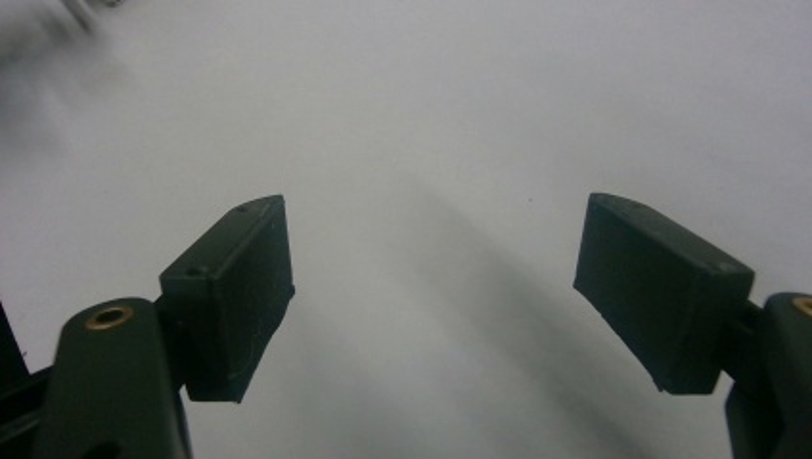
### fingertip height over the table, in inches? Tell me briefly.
I'd estimate 1.4 inches.

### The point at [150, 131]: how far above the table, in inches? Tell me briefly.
It's 0.0 inches up.

